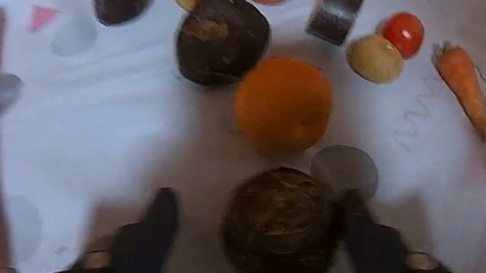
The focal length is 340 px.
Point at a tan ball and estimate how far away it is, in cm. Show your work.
Pixel: (375, 58)
Endpoints: (353, 41), (397, 77)
Span in pixels = √((397 − 353)² + (77 − 41)²) = 57 px
Physical span ≈ 3.0 cm
Distance = focal length × physical span / span in pixels = 340 × 3.0 / 57 = 17.9 cm
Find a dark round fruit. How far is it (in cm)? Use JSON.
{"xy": [282, 227], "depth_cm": 10.3}
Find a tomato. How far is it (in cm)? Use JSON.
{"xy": [404, 34], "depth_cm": 17.6}
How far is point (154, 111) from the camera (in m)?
0.15
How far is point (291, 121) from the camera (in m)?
0.12
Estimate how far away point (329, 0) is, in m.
0.17
